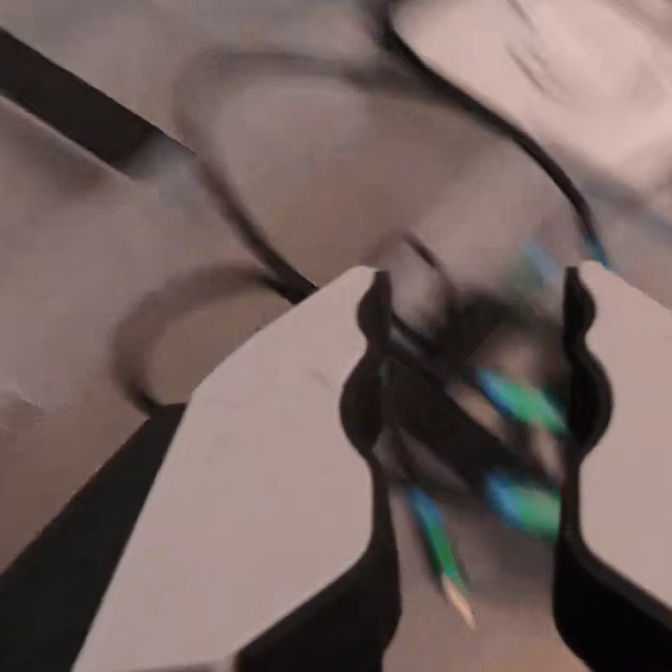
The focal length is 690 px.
**Question:** Which is the more faraway one, the surface at 175,75 or the surface at 570,401?
**Answer:** surface at 175,75

**Question:** Of the surface at 160,322 and the surface at 531,61, which sits deeper in the scene?
**Answer:** surface at 531,61

**Question:** What is the depth value of the white box seen at 571,62 in millimetres? Leave out the unit.
**Answer:** 493

**Question:** Camera distance of the surface at 292,618 in millimetres? Leave out the unit.
**Answer:** 70

